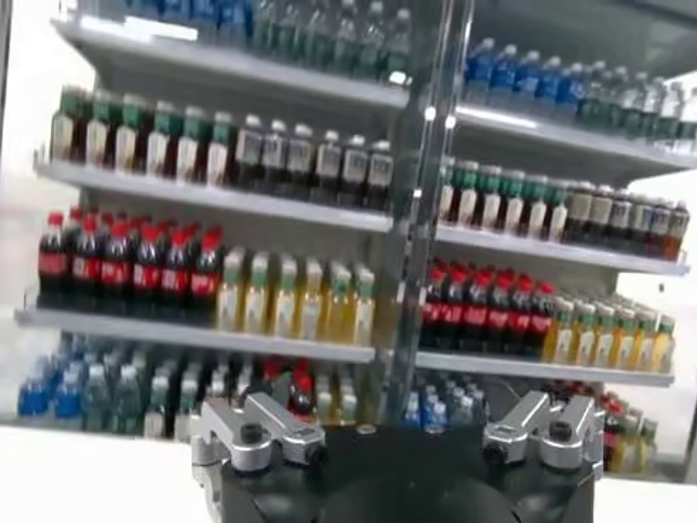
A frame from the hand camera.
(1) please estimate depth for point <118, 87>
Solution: 1.46 m
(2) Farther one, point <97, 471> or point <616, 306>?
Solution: point <616, 306>
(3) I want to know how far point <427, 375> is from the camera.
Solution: 1.53 m
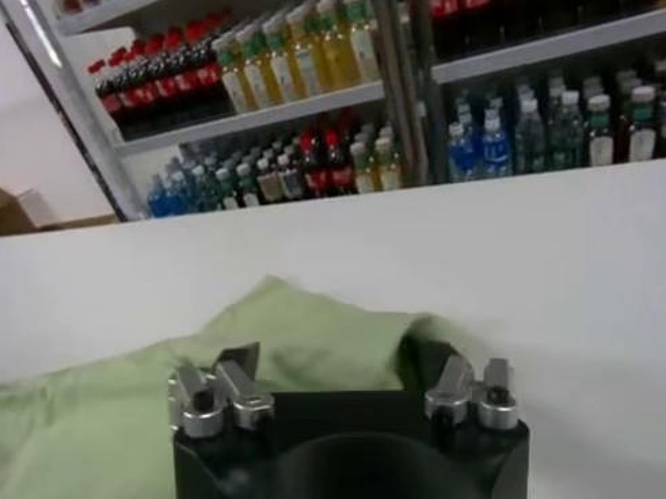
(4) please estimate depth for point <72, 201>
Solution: 2.51 m
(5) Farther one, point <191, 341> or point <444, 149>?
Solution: point <444, 149>
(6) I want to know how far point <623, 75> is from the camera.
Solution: 1.03 m
